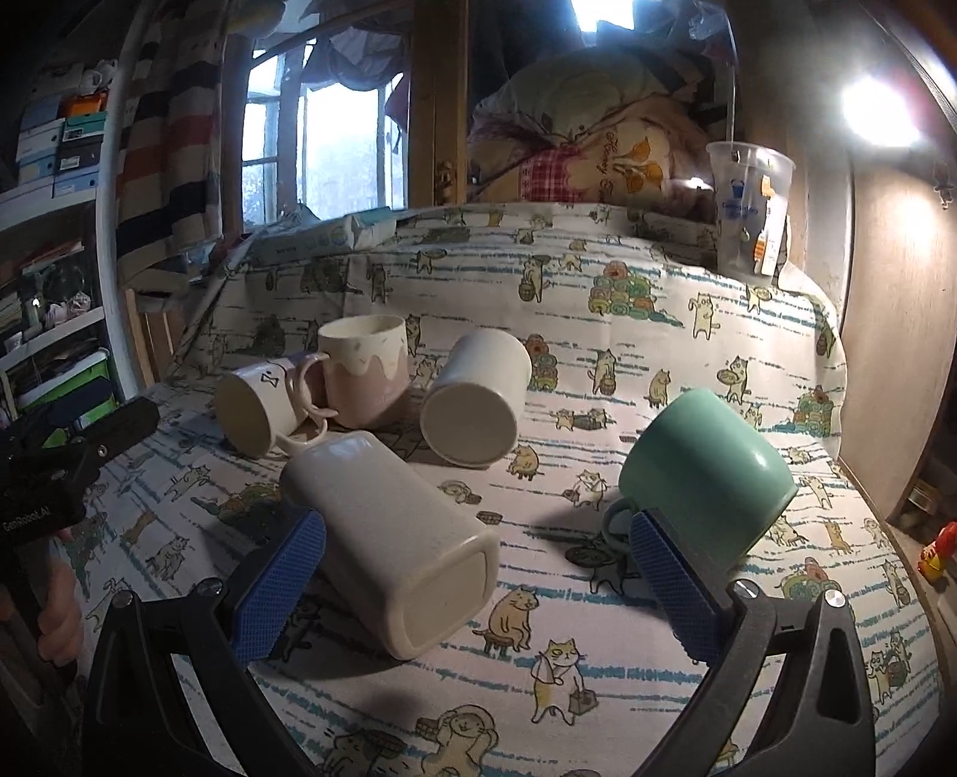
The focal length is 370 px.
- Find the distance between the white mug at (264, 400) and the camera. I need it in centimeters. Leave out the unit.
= 25.7
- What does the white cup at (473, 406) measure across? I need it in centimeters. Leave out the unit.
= 6.8
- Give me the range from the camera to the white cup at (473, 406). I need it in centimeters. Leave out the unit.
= 25.7
